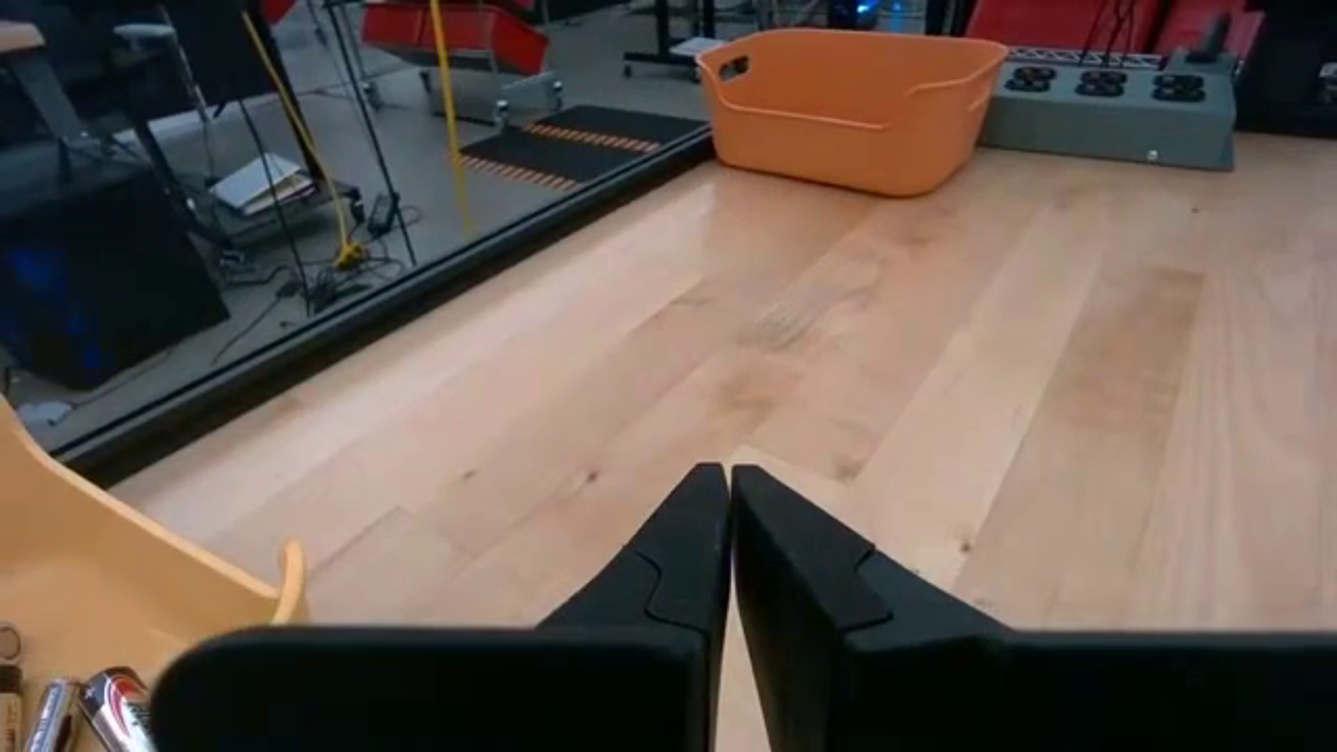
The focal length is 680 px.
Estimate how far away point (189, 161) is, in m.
2.871
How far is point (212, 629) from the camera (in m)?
0.195
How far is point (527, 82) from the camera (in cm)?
370.0
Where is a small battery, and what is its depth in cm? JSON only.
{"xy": [57, 711], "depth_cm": 19.2}
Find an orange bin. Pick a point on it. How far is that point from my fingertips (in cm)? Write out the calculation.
Where the fingertips would meet: pixel (736, 501), depth ≈ 11.0 cm
Orange bin: pixel (796, 90), depth ≈ 58.4 cm
Forward = object depth - fingertip depth = 58.4 - 11.0 = 47.4 cm
Right of the fingertips ≈ 9.6 cm
Down from the fingertips ≈ -27.2 cm
Distance = √(forward² + right² + down²) = √(47.4² + 9.6² + (-27.2)²) = 55.5 cm
